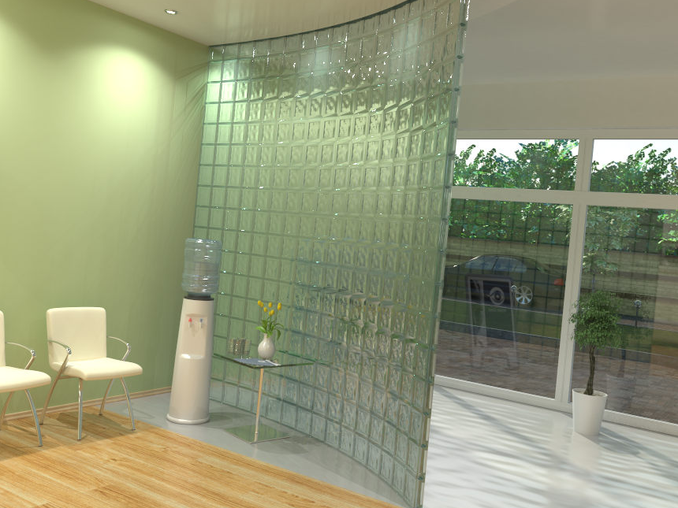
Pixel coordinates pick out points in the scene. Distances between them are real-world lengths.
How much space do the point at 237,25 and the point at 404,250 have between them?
2636 mm

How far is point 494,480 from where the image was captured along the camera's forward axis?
499 centimetres

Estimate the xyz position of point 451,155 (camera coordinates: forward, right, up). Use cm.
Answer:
(429, 69, 61)

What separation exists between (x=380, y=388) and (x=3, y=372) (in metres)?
2.61

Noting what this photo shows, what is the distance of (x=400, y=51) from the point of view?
4.98 m

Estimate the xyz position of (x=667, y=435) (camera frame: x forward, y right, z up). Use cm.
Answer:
(670, 317, -176)

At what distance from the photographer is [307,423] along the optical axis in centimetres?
572

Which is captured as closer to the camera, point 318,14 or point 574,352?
point 318,14

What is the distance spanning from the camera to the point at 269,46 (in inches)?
247

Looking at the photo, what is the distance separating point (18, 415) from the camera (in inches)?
217

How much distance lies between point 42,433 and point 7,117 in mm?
2338

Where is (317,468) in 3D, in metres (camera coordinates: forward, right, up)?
(4.94, -0.15, -1.51)

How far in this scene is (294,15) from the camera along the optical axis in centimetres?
552

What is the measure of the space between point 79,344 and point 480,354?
14.3 ft

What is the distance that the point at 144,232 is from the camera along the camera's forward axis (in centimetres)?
635

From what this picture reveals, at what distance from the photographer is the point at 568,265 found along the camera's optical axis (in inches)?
290

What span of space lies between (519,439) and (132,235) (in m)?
3.86

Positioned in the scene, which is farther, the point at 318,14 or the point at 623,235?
the point at 623,235

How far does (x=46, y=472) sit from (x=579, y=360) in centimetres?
521

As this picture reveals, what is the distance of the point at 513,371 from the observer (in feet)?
25.3

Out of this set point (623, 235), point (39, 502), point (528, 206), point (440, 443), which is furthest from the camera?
point (528, 206)

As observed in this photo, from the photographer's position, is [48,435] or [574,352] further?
[574,352]

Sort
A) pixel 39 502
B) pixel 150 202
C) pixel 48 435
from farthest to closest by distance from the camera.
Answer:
pixel 150 202, pixel 48 435, pixel 39 502
